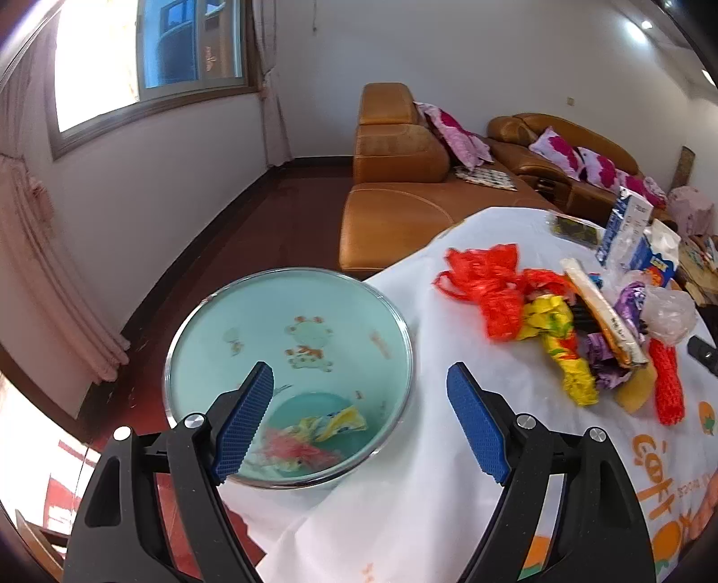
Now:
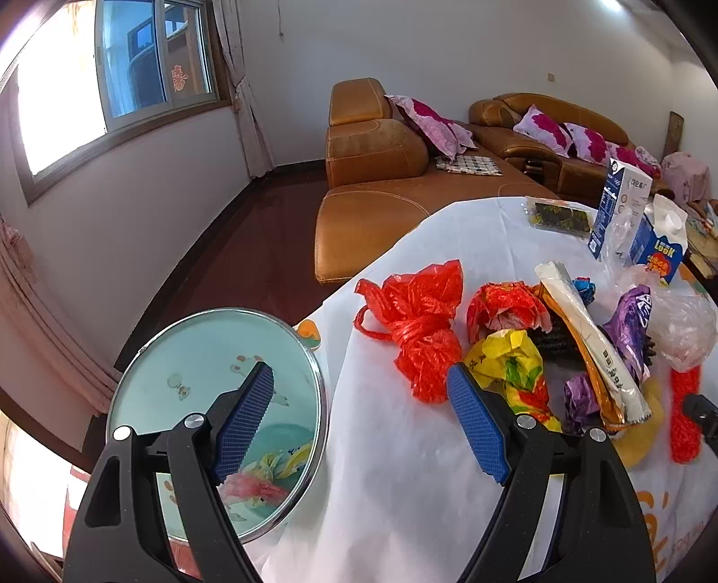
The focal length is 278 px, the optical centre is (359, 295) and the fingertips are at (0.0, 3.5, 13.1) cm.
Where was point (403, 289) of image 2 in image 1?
[480, 258]
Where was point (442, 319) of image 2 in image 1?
[507, 282]
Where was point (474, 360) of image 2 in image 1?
[525, 316]
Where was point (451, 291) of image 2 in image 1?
[512, 264]
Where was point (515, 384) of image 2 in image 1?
[555, 332]
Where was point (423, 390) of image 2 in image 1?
[499, 328]
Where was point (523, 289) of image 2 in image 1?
[553, 273]
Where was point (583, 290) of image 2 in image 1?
[595, 281]
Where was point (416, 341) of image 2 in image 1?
[492, 294]
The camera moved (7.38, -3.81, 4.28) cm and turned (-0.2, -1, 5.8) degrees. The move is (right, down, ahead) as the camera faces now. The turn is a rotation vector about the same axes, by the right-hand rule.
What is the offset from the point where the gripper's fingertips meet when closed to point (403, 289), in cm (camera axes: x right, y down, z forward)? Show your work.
In image 1: (480, 258)
Lens distortion: too large to triangulate
Depth: about 17.2 cm
Right of the camera = (x - centre x) * depth / focal length = (403 - 359) * 17.2 / 278 = 2.7 cm
Down from the camera = (y - centre y) * depth / focal length = (289 - 295) * 17.2 / 278 = -0.4 cm
Offset = (right, down, depth) - fingertips = (2.7, -0.4, 17.2) - (0.0, 3.5, 13.1) = (2.7, -3.9, 4.1) cm
Is that point where the fingertips would close? no
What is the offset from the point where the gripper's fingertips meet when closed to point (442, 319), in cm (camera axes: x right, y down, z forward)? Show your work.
In image 1: (507, 282)
Lens distortion: too large to triangulate
Depth: about 15.7 cm
Right of the camera: about 4.9 cm
Down from the camera: about 1.4 cm
Offset = (right, down, depth) - fingertips = (4.9, 1.4, 15.7) - (0.0, 3.5, 13.1) = (4.9, -2.1, 2.6) cm
Is that point where the fingertips would close? no
